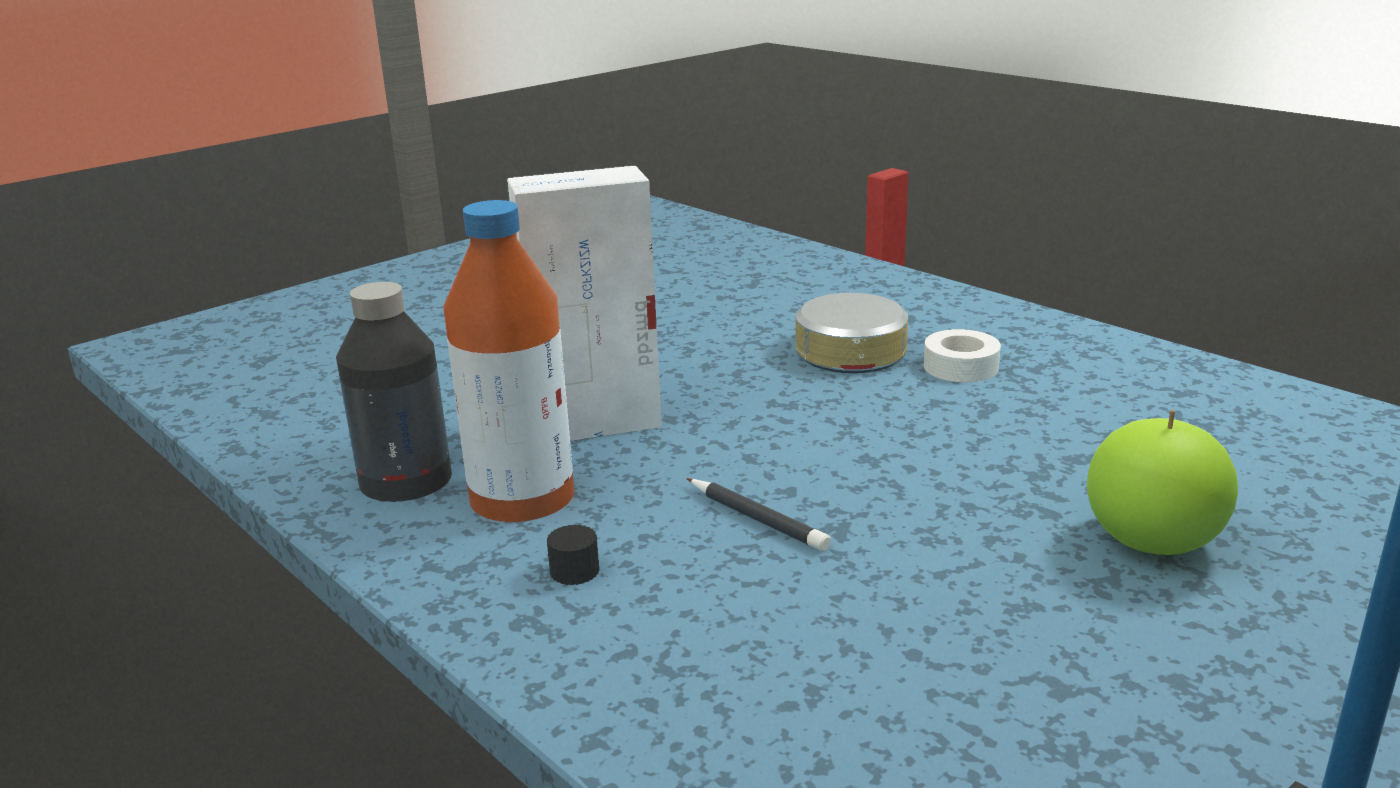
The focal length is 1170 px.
In this image, the depth of the pen at pixel (764,514) is roughly 0.680 m.
Relative to the camera, the can at pixel (851,332) is deeper than the surface at (669,484) by 0.126 m.
The distance between the camera and the box at pixel (598,291) comes out to 0.749 m.
Of the surface at (396,545) and the surface at (904,141), the one sitting further away is the surface at (904,141).
The straight-line distance between the pen at pixel (764,514) and the can at pixel (851,332) is 0.224 m.
Of the surface at (657,242) and the cap at pixel (573,554), the camera is farther from the surface at (657,242).
The depth of the surface at (533,293) is 0.652 m.
Measured from the camera, the closer of the surface at (631,237) and the surface at (1352,771) is the surface at (1352,771).
